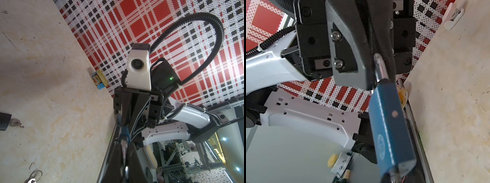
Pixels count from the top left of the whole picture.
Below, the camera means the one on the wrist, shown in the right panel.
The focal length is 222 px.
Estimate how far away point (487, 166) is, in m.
0.34
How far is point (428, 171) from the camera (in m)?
0.47
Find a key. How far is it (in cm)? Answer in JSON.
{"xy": [399, 176], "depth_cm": 8.7}
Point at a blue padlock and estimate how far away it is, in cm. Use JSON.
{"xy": [391, 128], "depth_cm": 9.4}
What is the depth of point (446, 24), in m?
0.62
